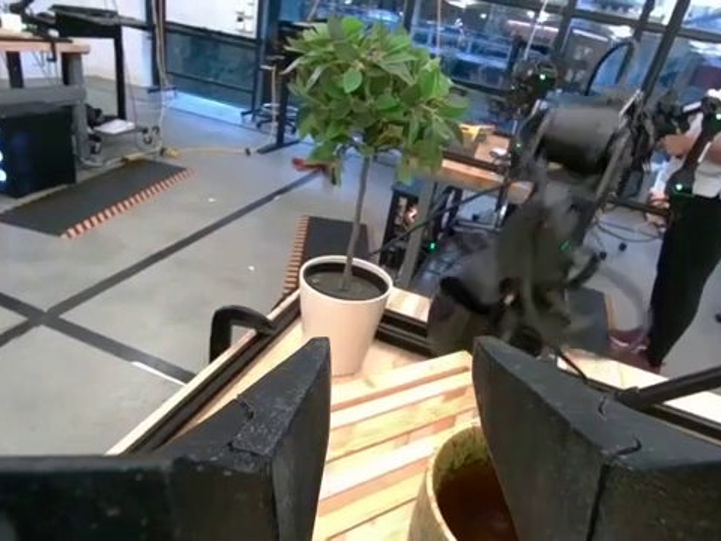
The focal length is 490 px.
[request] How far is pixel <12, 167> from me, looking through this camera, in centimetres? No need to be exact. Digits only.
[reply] 306
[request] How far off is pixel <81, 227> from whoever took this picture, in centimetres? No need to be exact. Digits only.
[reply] 294
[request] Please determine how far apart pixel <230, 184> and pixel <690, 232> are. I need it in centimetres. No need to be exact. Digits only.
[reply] 327
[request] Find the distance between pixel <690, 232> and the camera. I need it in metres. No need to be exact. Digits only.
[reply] 1.95
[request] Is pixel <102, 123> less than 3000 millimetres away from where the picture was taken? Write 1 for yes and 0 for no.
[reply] 0
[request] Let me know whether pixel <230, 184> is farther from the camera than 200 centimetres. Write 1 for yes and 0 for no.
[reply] 1
